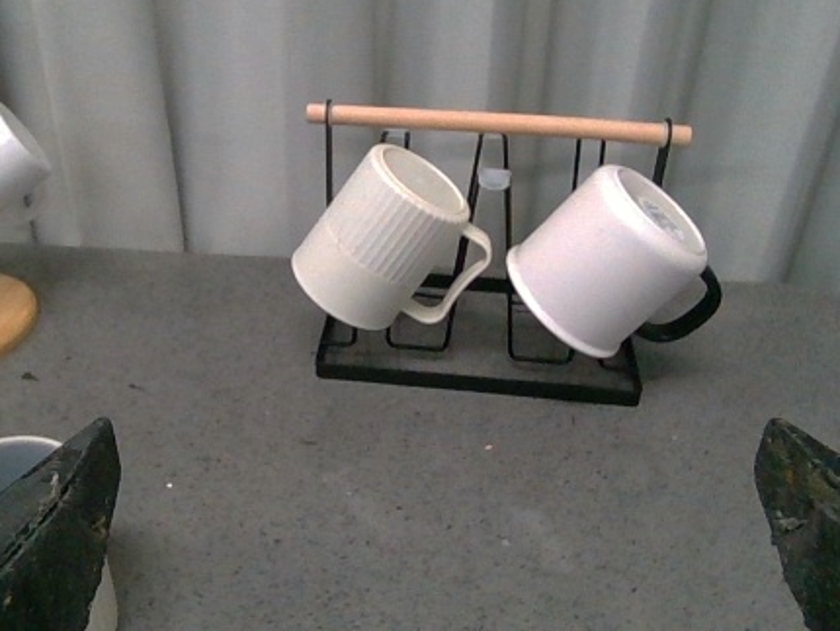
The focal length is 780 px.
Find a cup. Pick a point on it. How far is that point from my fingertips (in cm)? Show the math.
Where the fingertips would meet: pixel (420, 440), depth ≈ 10.0 cm
Cup: pixel (399, 217), depth ≈ 46.1 cm
Forward = object depth − fingertip depth = 46.1 − 10.0 = 36.1 cm
Right of the fingertips ≈ 1.6 cm
Down from the fingertips ≈ -5.1 cm
Total distance = √(forward² + right² + down²) = √(36.1² + 1.6² + (-5.1)²) = 36.5 cm
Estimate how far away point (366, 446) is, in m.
0.49
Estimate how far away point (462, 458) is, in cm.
48.4
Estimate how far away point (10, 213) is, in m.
0.55
